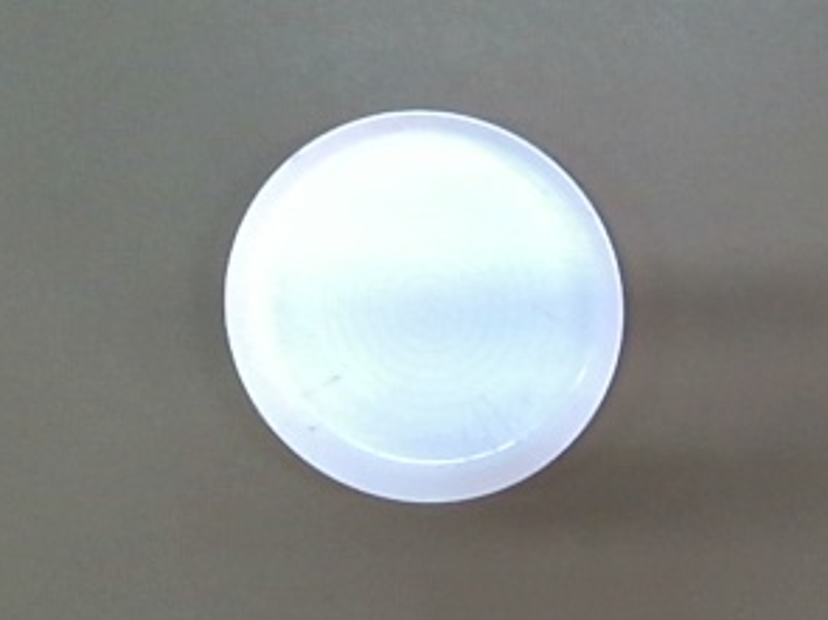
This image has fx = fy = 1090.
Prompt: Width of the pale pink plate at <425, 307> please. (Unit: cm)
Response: Approximately 18.5 cm.

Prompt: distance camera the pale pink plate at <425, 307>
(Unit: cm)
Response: About 52.1 cm from the camera.

